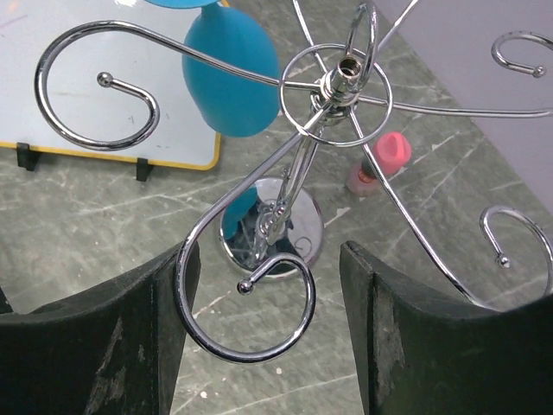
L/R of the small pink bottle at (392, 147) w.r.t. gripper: right
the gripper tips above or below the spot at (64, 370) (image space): above
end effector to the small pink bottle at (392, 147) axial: 21.0 centimetres
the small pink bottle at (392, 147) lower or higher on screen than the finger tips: higher
